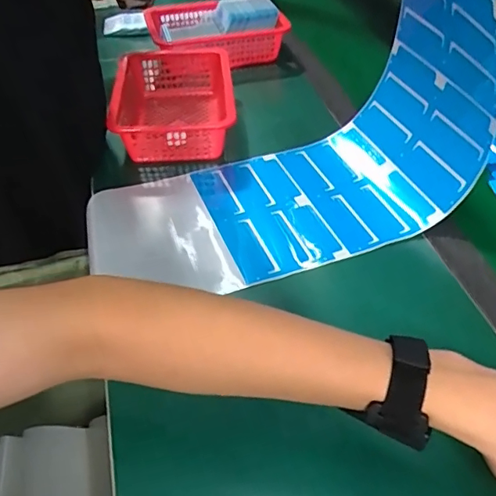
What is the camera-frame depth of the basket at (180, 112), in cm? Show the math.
Edge pixels: (107, 113), (236, 113)
Real span parallel to the image plane ≈ 16.7 cm
Apparent span = 236 - 107 = 129 px
Focal length ≈ 510 px
Distance from the camera = focal length · real span / apparent span = 510 · 16.7 / 129 = 66.0 cm
